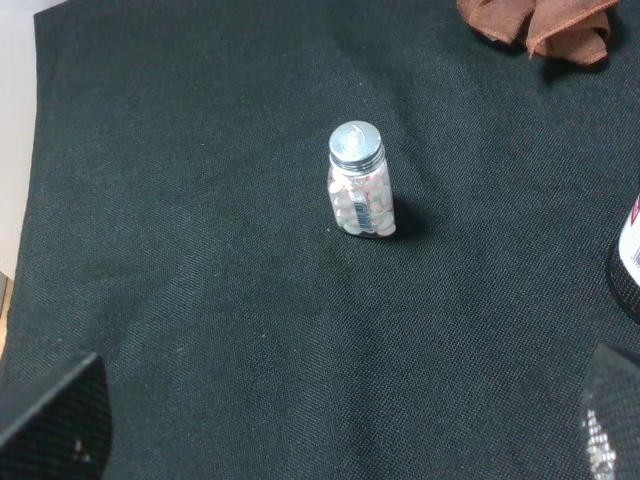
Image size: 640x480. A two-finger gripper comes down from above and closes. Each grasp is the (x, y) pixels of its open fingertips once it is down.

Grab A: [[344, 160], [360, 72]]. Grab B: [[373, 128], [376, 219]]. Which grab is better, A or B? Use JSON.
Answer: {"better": "B", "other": "finger_hits_object"}

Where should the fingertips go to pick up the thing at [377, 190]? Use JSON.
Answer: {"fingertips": [[321, 186], [387, 155]]}

